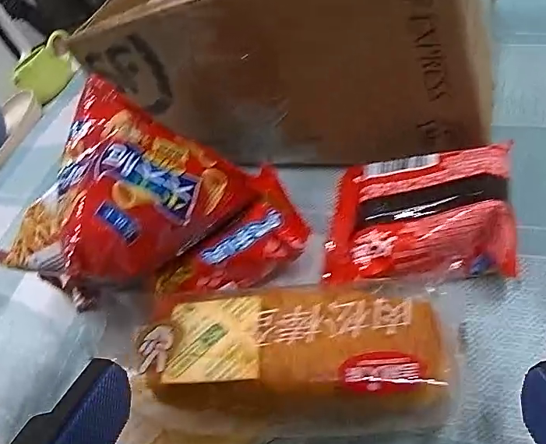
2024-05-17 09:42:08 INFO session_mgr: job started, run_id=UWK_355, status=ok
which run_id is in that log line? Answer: The run_id is UWK_355.
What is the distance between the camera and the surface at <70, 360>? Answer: Close to 204 mm.
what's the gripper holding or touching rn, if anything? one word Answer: Nothing
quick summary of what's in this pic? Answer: Several red snack packets and a clear-wrapped bread-like snack are lying on a light blue cloth in front of a cardboard box.
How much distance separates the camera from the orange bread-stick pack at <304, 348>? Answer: Approximately 129 mm.
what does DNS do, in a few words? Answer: Translates domain names to IP addresses
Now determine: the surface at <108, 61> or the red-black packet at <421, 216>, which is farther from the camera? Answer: I think the surface at <108, 61>.
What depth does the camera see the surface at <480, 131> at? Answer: Its depth is about 169 mm.
